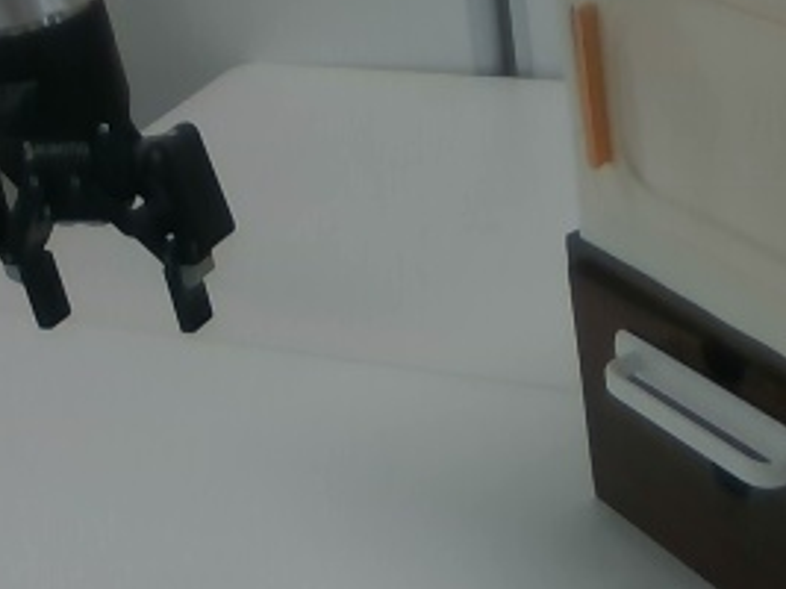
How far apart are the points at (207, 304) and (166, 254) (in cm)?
3.6
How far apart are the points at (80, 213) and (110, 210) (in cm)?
2.5
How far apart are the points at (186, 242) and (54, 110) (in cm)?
8.8
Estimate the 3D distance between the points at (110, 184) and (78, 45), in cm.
7.1
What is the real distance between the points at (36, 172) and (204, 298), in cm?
10.2
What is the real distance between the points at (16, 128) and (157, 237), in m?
0.084
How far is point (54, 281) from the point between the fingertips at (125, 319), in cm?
4.8
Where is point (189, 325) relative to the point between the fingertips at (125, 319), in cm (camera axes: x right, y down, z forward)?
3.9, 0.6, -3.2
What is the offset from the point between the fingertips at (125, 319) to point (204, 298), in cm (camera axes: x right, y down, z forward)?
4.6, -0.8, -3.0
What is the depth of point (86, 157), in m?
0.873
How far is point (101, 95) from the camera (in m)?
0.853
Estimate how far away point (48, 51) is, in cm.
83.1
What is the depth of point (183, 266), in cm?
89.0
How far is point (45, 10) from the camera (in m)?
0.817
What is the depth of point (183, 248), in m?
0.884
